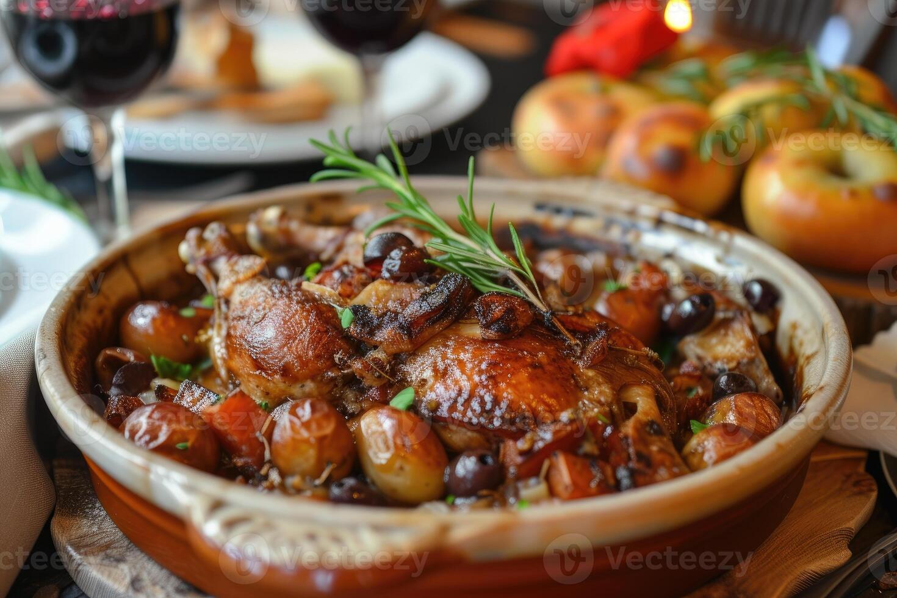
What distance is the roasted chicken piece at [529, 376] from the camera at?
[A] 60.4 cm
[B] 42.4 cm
[B]
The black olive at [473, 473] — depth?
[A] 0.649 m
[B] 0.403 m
[B]
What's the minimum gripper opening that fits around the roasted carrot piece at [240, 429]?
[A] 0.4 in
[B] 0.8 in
[B]
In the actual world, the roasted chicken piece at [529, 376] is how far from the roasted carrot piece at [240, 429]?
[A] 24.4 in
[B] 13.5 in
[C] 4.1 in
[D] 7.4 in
[C]
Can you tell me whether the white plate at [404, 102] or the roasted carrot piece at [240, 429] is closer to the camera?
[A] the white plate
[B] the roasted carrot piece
[B]
